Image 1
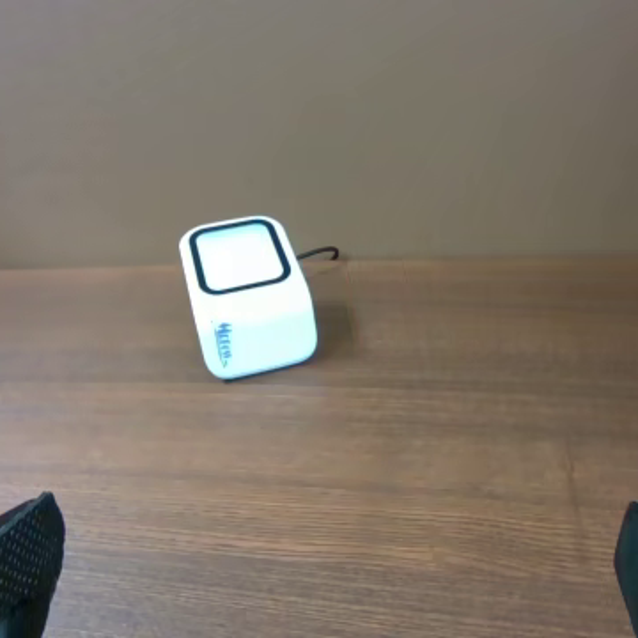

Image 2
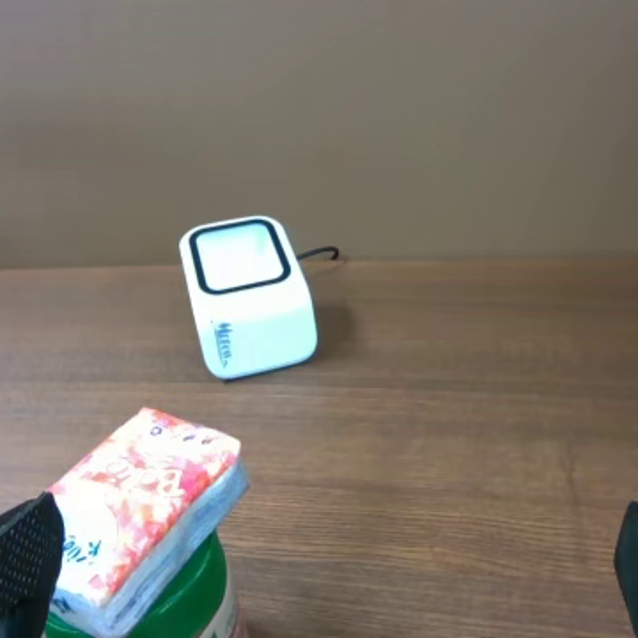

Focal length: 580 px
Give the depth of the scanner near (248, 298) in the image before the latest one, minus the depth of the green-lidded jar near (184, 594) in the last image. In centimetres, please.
24.1 cm
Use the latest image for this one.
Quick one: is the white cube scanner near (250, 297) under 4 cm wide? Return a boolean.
False
